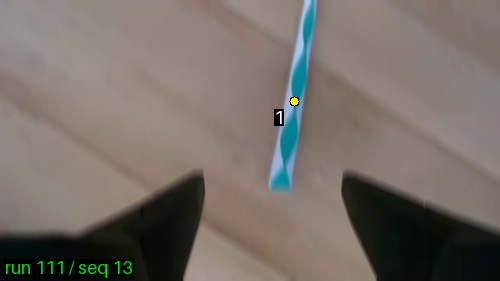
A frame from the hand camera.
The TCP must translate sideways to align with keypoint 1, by 15 mm right.
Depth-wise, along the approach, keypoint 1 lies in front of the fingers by 51 mm.
